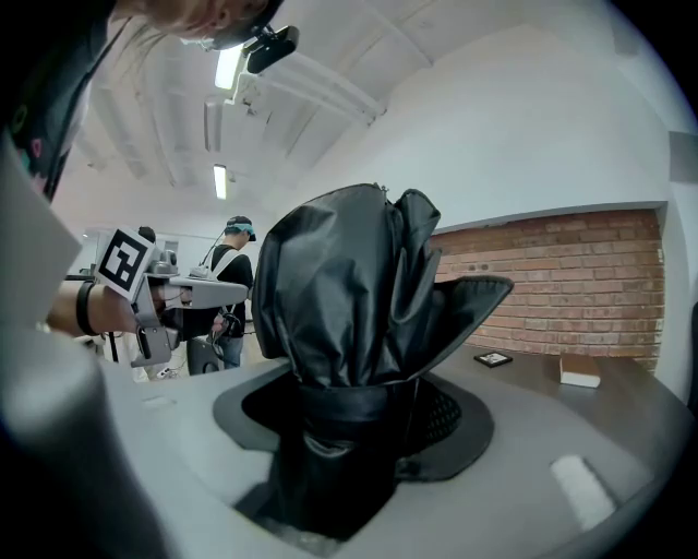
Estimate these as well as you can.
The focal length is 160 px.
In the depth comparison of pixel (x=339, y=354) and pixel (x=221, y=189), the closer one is pixel (x=339, y=354).
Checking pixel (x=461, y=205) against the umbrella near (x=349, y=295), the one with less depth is the umbrella near (x=349, y=295).
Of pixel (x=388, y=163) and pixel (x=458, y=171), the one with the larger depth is pixel (x=388, y=163).
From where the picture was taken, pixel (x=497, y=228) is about 68.0 centimetres away.
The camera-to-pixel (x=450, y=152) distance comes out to 73.5 centimetres.
